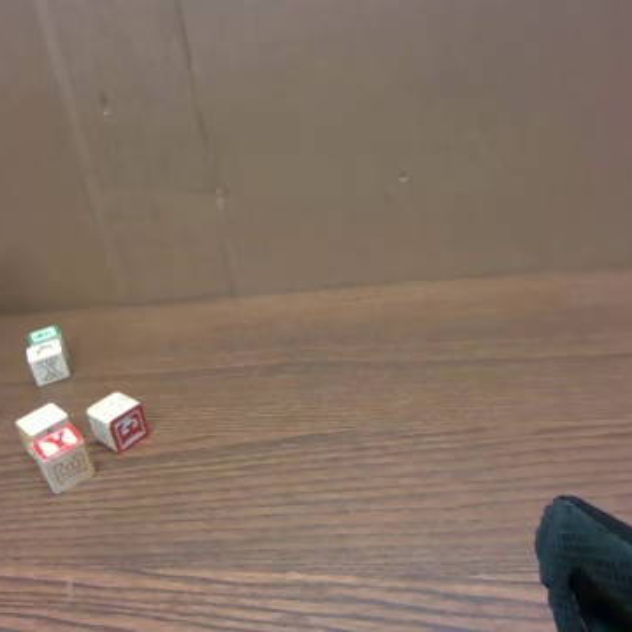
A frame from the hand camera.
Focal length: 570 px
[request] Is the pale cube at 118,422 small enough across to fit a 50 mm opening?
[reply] yes
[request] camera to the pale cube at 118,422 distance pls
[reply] approx. 16.3 in
